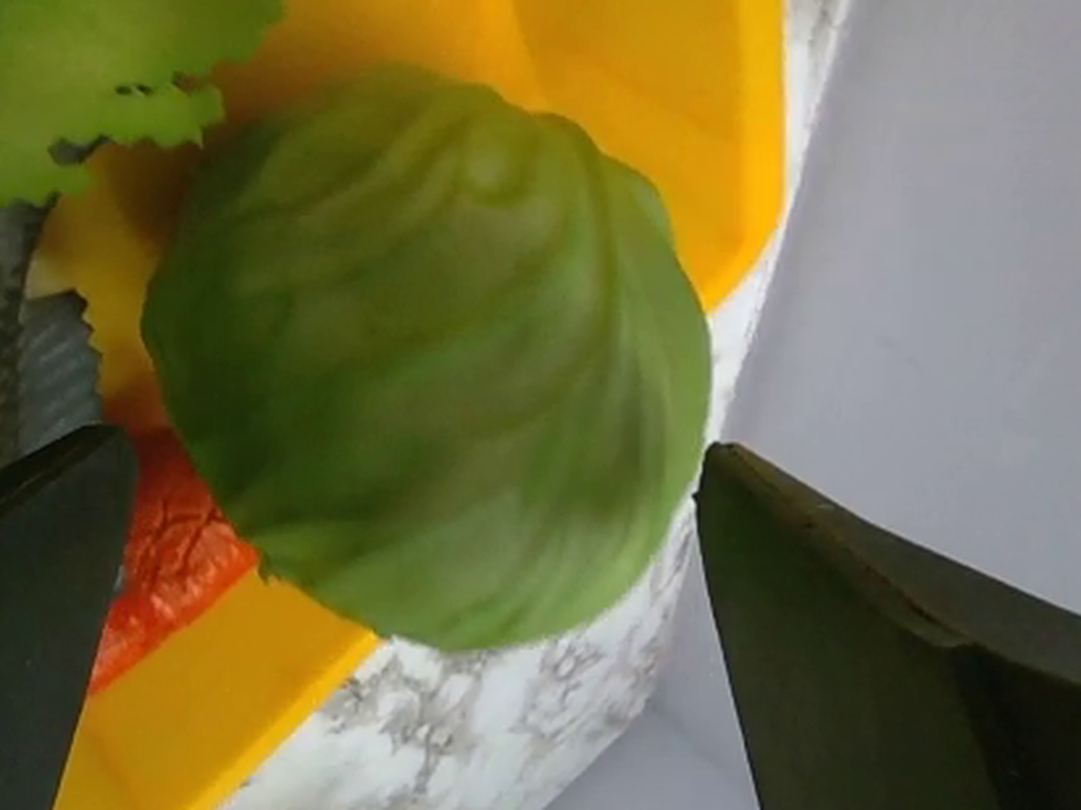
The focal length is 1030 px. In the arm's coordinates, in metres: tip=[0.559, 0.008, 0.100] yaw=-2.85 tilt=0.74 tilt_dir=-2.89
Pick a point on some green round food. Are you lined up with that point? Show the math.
Green round food: at (424, 327)
Spot straight below the gripper: (402, 455)
Error right in the picture: about 0.008 m
Error up in the picture: about 0.022 m
Picture right, in the arm's axes = (cos(yaw), sin(yaw)) = (cos(-2.85), sin(-2.85)) = (-0.958, -0.287)
Picture up, in the arm's axes = (-sin(yaw), cos(yaw)) = (0.287, -0.958)
Move = error right * picture right + error up * picture up = 0.008 * (-0.958, -0.287) + 0.022 * (0.287, -0.958) = (-0.001, -0.023) m
Target = tip + move = (0.559, 0.008) + (-0.001, -0.023) = (0.558, -0.015) m
Length of the move = sqrt((-0.001)^2 + (-0.023)^2) = 0.023 m
Lined up (within 0.02 m)? 0.023 >= 0.02, so no
